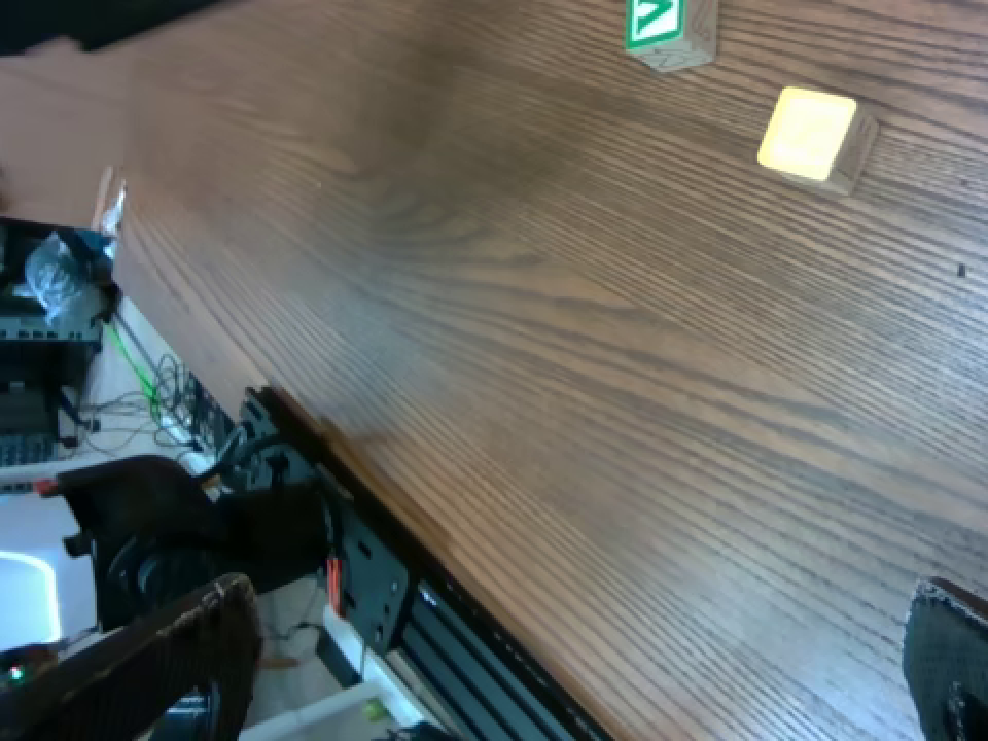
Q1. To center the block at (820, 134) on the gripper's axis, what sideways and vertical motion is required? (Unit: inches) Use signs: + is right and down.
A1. +3.4, -1.9

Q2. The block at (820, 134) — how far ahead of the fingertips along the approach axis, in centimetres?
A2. 18.4

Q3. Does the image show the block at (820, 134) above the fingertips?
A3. yes

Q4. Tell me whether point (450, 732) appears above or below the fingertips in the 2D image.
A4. below

